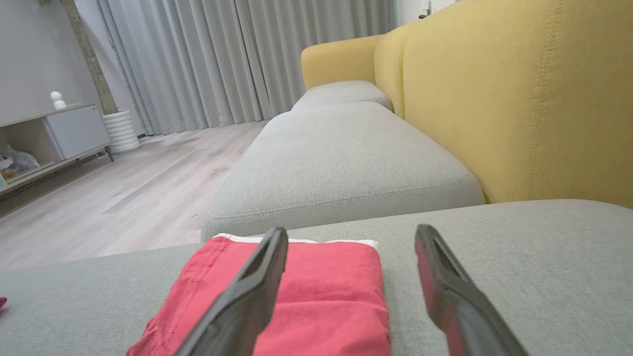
The 3D distance between the surface at (388,72) and the yellow backrest at (546,83) comes to 1.44 m.
Between the yellow backrest at (546,83) and the surface at (388,72), the nearer to the camera turns out to be the yellow backrest at (546,83).
The distance between the lens and the surface at (454,186) is 0.58 m.
The surface at (361,322) has a depth from the camera of 0.19 m.
In the comparison between the surface at (138,22) and the surface at (60,185), the closer to the camera is the surface at (60,185).
From the surface at (190,88) to the surface at (454,186) it is 3.59 m.
